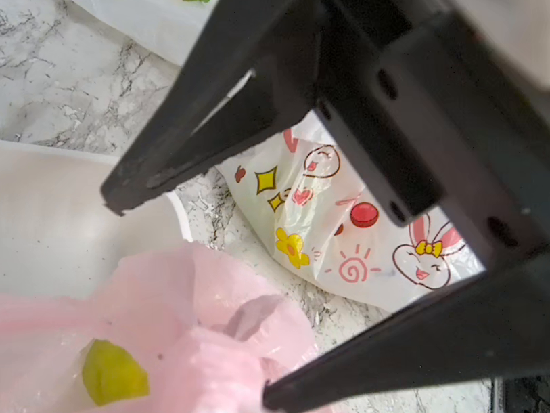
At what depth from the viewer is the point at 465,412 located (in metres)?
0.461

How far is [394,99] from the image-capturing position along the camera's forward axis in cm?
10.6

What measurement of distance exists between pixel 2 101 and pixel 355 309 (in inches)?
14.97

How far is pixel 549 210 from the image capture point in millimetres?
89

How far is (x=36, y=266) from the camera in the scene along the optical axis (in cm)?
31.3

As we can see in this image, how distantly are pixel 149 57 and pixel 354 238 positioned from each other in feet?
0.967

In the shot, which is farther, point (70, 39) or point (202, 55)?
point (70, 39)

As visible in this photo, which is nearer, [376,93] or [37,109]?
[376,93]

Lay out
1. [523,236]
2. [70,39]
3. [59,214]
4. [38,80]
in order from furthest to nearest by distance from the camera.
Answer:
[70,39]
[38,80]
[59,214]
[523,236]

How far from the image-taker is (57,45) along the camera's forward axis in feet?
1.489

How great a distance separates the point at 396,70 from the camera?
0.333 feet

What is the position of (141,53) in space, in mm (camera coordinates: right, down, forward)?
(-154, -161, 509)

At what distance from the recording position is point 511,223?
0.304ft

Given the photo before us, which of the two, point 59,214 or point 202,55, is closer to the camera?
point 202,55

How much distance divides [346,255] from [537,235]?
333mm

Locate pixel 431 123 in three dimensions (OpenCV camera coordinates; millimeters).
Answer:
(30, -15, 99)

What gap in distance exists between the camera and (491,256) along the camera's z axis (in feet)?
0.319

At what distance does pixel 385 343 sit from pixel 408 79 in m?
0.050

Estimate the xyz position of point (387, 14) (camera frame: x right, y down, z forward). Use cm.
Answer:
(2.4, -4.0, 11.3)

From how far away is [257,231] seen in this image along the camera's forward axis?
43.5 centimetres

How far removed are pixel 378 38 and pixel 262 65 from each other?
0.091ft

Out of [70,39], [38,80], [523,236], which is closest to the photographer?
[523,236]
